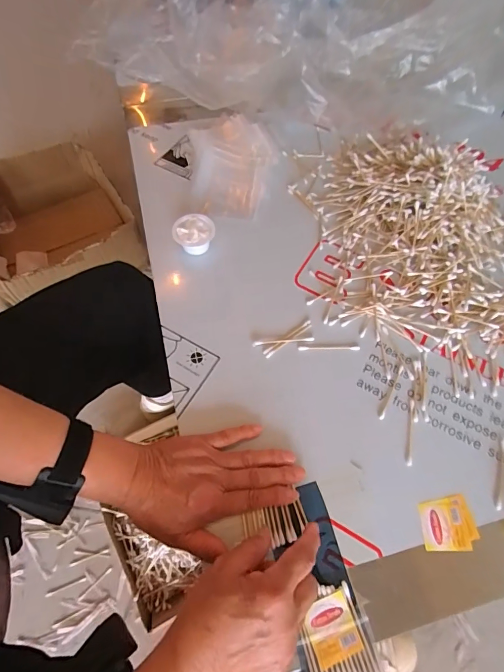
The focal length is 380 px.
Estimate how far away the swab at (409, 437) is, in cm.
40.4
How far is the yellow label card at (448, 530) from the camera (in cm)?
36.3
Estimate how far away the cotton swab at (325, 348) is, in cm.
44.7
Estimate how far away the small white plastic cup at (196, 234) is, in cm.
50.4
